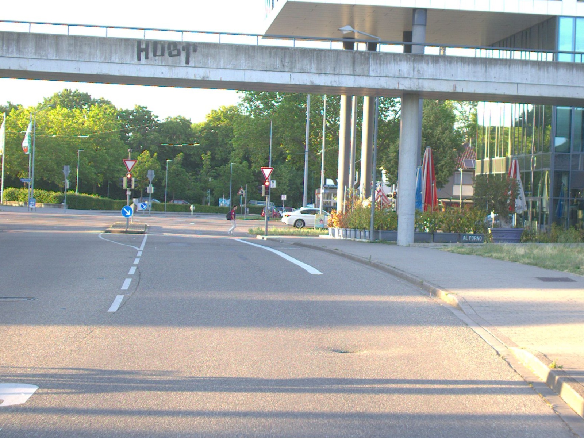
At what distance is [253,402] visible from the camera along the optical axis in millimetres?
9528

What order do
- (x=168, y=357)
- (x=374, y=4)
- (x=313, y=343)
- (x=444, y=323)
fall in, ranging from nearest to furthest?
(x=168, y=357) < (x=313, y=343) < (x=444, y=323) < (x=374, y=4)

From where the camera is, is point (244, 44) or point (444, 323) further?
point (244, 44)

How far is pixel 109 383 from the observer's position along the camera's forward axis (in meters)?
10.4

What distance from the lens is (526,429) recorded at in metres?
8.36

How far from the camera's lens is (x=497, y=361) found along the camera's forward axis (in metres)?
12.0

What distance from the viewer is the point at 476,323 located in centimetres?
1592

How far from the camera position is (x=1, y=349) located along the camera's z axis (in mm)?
12627

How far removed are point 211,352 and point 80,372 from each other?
1932 mm

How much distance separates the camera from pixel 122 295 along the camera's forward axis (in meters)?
19.8

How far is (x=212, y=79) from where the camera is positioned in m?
43.5

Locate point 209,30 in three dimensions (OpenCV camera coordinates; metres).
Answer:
(-2.85, -6.51, 43.39)

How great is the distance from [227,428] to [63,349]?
4.73m

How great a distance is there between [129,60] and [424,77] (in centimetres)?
1033

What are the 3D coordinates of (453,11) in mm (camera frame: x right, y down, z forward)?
(7367, -9363, 56868)

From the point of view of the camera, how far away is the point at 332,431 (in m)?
8.35

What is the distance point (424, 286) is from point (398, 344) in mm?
9096

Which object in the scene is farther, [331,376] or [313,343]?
[313,343]

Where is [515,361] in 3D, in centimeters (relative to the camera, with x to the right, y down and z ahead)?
(215, 137, 1206)

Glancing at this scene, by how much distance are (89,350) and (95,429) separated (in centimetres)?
446

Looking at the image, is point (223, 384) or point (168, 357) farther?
point (168, 357)

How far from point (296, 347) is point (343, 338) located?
3.59 ft

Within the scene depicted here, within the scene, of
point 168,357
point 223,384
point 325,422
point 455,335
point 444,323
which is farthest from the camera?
point 444,323
